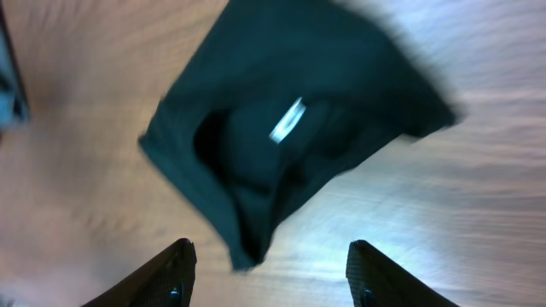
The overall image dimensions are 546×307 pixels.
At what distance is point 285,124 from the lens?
0.806 feet

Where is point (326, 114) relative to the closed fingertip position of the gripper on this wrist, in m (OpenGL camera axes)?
(0.046, 0.066, -0.134)

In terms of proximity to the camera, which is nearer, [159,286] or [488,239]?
[159,286]

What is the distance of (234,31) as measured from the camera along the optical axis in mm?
243

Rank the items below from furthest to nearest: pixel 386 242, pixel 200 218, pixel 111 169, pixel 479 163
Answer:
pixel 111 169, pixel 200 218, pixel 386 242, pixel 479 163

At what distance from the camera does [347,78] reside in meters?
0.216

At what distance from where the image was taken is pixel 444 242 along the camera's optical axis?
9.10 inches

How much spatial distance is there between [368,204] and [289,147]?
87mm

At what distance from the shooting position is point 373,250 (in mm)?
80

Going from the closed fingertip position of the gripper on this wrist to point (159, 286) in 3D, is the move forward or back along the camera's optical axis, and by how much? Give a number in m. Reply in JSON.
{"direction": "back", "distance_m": 0.028}

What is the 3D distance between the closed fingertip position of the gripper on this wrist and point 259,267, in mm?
239

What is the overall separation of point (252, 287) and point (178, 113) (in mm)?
216

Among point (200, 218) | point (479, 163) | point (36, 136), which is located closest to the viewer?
point (479, 163)

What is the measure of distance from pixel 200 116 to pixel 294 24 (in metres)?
0.123

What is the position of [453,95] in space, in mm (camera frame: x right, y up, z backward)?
(135, 42, -203)

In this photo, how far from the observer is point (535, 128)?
7.47 inches

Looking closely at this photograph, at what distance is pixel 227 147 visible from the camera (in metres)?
0.276

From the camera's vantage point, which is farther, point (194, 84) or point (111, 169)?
point (111, 169)

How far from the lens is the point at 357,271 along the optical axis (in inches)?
3.35

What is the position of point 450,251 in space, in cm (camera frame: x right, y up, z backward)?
(15.2, -8.4, -23.1)

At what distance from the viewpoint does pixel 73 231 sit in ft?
1.450

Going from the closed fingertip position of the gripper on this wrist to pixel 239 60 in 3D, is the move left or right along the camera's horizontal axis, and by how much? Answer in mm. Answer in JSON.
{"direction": "left", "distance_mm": 28}

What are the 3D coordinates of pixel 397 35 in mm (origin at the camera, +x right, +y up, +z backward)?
(96, 88, -207)

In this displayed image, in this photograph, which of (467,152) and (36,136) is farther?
(36,136)

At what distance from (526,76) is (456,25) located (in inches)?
2.25

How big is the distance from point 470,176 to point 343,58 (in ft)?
0.441

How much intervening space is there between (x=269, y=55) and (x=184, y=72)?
99 mm
